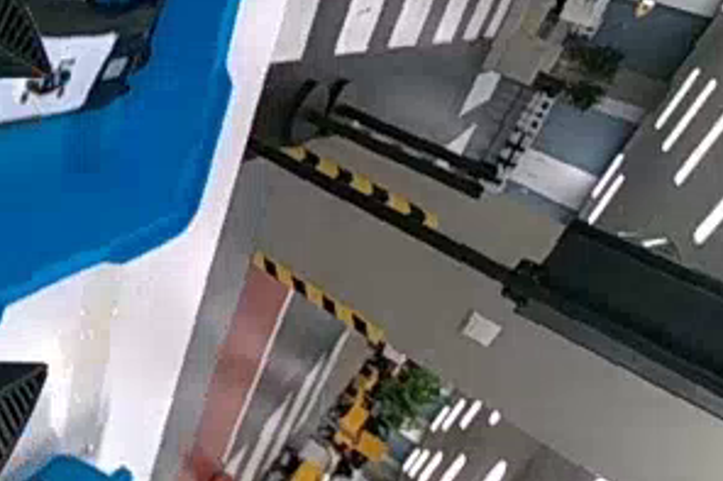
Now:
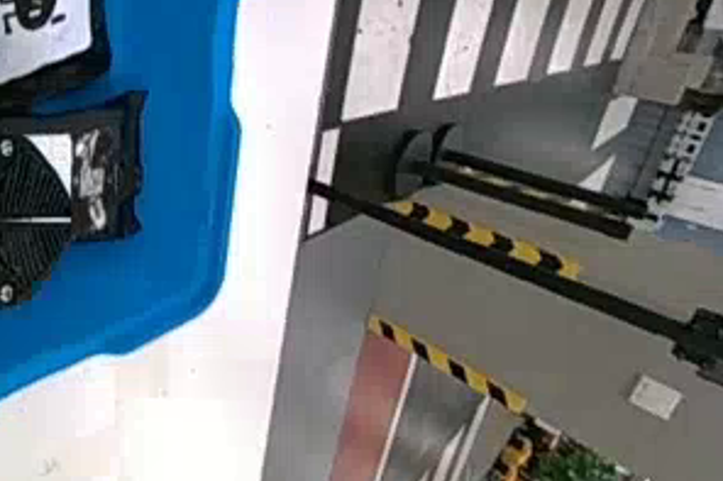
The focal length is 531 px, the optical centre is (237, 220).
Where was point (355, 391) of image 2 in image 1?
[235, 322]
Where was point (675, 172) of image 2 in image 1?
[520, 143]
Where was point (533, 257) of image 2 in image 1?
[404, 208]
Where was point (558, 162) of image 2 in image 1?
[429, 126]
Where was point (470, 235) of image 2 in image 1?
[354, 184]
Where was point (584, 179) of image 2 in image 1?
[448, 144]
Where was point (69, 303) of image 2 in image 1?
[78, 218]
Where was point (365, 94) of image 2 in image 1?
[277, 40]
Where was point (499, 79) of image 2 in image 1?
[392, 42]
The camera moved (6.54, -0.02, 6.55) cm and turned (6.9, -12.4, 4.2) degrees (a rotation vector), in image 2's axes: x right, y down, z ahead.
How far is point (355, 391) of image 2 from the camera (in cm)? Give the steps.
Match in image 1: (235, 322)
Lens distortion: small
With the camera's turn undone = (235, 322) rotated by (-6.9, 12.4, -4.2) degrees = (364, 389)
Shift in x = 364 - 355 = 9 px, too small to triangulate
Depth by eye ≈ 303.3 cm
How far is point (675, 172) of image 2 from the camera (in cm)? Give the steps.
Match in image 1: (520, 143)
Lens distortion: small
With the camera's turn undone = (520, 143) rotated by (-6.9, 12.4, -4.2) degrees = (679, 173)
Shift in x = 679 - 675 = 4 px, too small to triangulate
Depth by eye ≈ 927.3 cm
